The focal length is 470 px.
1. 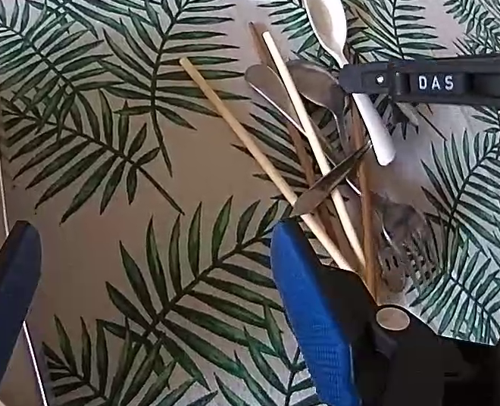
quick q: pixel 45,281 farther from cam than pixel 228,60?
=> No
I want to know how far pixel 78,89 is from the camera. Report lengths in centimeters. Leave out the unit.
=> 24.6
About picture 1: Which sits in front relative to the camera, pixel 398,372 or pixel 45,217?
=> pixel 398,372
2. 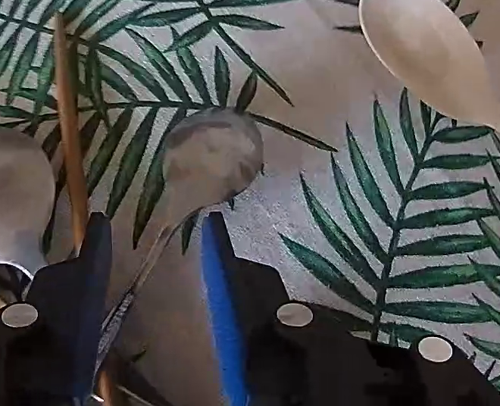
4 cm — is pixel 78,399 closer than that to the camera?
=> No
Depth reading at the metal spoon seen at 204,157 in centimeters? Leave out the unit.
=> 15.0
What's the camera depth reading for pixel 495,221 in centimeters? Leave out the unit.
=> 16.6
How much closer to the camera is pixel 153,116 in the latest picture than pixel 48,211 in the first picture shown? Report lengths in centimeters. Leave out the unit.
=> 6.5
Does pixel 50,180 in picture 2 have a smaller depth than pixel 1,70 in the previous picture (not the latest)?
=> Yes
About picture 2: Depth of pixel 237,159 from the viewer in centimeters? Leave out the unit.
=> 15.3
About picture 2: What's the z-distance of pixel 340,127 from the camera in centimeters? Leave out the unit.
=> 16.3
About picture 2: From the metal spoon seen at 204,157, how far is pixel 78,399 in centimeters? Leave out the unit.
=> 9.4
